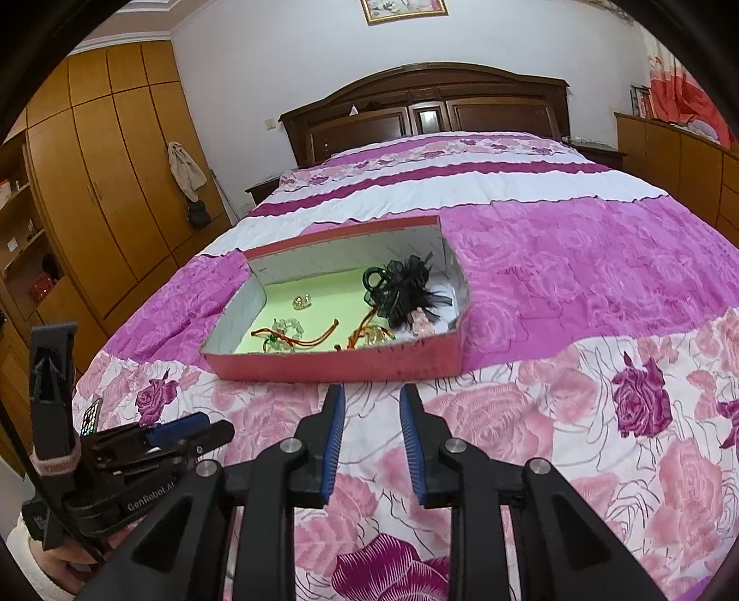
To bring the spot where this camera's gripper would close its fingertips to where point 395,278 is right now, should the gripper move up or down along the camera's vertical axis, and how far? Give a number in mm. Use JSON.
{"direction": "up", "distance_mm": 82}

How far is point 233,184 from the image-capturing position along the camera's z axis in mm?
2090

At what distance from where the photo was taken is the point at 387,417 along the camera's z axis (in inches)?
8.60

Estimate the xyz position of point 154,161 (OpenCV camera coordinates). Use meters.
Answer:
(-1.630, -1.206, 1.412)

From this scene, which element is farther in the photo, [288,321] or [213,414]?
[288,321]

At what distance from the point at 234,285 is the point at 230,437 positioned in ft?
1.103

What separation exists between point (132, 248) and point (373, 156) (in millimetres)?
1694

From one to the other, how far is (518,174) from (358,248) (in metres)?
0.659

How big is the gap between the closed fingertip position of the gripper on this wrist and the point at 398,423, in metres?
0.096

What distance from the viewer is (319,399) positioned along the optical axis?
0.832 feet

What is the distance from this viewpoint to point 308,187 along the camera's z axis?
1.161 metres

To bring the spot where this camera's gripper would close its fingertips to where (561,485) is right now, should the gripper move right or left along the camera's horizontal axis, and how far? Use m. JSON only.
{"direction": "right", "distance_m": 0.050}

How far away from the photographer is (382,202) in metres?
0.649

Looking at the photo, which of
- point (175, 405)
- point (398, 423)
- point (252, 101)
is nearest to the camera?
point (398, 423)

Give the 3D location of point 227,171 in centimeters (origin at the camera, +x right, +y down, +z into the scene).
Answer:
(-125.8, -131.7, 201.4)

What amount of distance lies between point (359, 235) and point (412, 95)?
1.789 meters

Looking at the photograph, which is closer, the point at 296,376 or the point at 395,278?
the point at 296,376

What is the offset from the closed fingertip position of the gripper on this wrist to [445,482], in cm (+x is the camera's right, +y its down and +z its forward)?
(1.9, 0.7, -6.3)

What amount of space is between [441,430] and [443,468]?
0.018 m

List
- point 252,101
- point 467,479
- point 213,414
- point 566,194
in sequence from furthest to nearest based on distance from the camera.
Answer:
point 252,101 > point 566,194 > point 213,414 > point 467,479

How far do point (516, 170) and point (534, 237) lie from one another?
1.789 feet

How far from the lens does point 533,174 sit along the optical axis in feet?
2.140

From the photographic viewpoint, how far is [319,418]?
0.309 ft

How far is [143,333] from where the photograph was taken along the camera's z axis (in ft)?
1.440

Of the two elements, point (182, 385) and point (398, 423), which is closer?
point (398, 423)

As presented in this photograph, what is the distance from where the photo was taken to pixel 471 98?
1.312 meters

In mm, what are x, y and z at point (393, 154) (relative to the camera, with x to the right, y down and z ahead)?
(116, -842, 1253)
